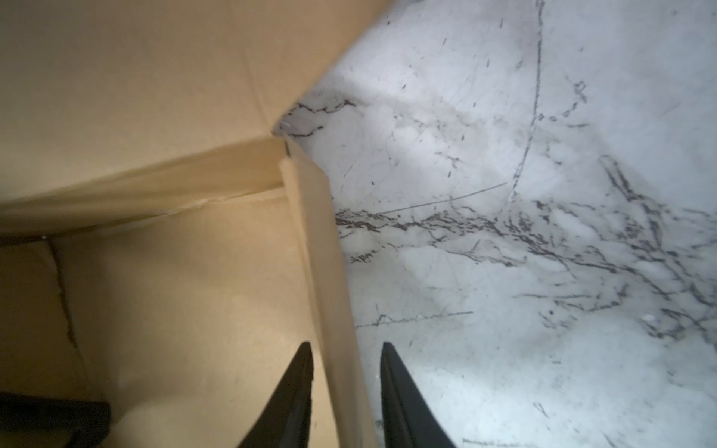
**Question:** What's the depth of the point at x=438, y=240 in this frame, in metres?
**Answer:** Approximately 0.112 metres.

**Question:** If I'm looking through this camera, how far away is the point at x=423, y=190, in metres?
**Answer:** The depth is 0.111 metres.

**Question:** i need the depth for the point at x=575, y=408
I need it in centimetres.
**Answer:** Estimated at 11.0 centimetres.

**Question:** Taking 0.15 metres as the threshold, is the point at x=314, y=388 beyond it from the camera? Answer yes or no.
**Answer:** no

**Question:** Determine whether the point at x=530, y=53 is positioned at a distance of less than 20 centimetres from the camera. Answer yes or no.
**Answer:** yes

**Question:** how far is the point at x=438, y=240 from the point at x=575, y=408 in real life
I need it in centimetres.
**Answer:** They're about 9.1 centimetres apart.

